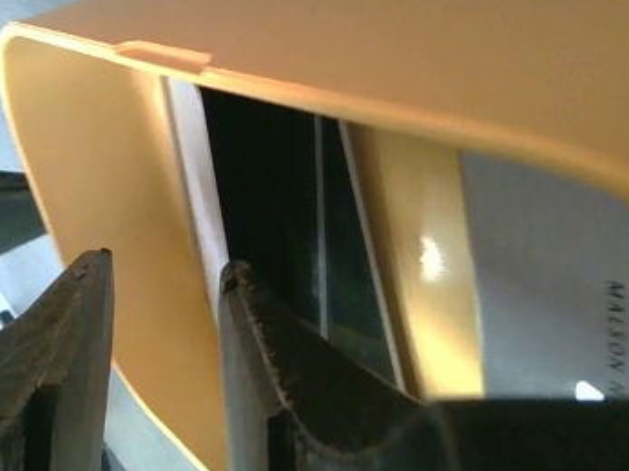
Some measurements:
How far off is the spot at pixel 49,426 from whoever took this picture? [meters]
0.073 meters
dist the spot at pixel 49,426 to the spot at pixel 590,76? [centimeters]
6.1 centimeters
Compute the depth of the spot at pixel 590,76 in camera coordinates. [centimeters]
7.9 centimeters
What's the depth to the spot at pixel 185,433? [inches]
7.6 inches
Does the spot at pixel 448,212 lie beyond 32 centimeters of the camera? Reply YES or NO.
NO
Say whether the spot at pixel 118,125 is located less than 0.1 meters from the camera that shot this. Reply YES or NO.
NO
